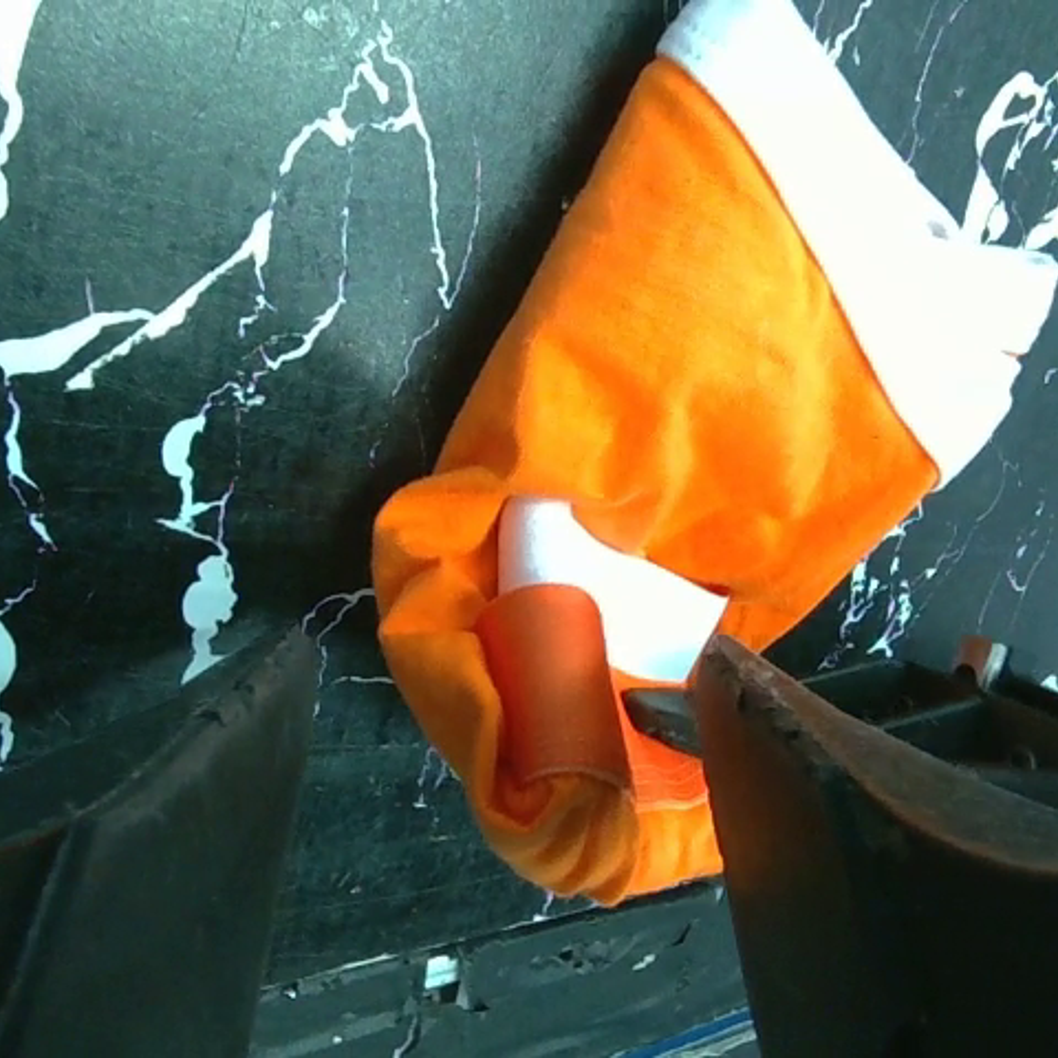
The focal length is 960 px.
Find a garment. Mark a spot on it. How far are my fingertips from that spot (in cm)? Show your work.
Where the fingertips would meet: pixel (500, 652), depth ~ 14.9 cm
Garment: pixel (743, 384), depth ~ 15.4 cm
Ahead = object depth - fingertip depth = 15.4 - 14.9 = 0.5 cm
Right of the fingertips ~ 3.9 cm
Down from the fingertips ~ -4.2 cm
Distance = sqrt(ahead**2 + right**2 + down**2) = sqrt(0.5**2 + 3.9**2 + (-4.2)**2) = 5.8 cm
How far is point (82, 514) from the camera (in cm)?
13.8
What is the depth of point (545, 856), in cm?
14.1
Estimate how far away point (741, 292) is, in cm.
14.9
